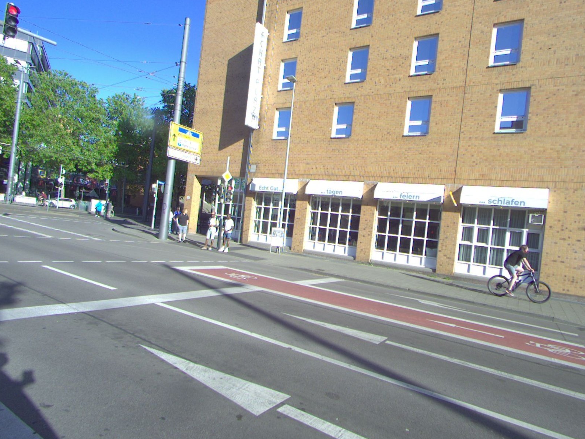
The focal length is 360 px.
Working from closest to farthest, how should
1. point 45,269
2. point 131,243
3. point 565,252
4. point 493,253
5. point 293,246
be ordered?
point 45,269
point 565,252
point 493,253
point 131,243
point 293,246

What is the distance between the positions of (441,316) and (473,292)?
4.99 m

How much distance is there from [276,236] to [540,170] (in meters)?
11.8

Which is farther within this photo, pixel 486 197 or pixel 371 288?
pixel 486 197

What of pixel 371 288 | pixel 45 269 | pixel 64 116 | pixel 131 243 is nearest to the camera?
pixel 45 269

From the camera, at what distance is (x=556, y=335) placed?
772cm

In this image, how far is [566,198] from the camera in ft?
44.2

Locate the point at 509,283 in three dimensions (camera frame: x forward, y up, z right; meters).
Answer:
(11.83, -2.05, 7.24)

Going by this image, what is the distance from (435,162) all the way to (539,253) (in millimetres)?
5486

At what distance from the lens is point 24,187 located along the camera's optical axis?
7693 cm

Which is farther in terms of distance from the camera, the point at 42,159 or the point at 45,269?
the point at 42,159

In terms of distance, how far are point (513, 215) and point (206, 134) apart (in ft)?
61.0

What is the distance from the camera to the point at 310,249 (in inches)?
774

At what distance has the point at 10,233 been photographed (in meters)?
14.3

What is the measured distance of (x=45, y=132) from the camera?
5507 centimetres

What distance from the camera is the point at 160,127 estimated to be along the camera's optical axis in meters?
52.9

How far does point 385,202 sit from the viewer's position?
18.0 metres

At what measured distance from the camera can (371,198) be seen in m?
17.7

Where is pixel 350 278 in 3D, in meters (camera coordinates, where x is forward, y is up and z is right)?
(12.99, -2.06, 2.09)

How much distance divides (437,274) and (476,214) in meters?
2.97

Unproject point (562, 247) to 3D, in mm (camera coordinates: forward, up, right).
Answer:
(13398, -1040, 10269)

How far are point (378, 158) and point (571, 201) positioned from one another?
800 cm

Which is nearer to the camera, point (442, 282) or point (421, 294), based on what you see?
point (421, 294)
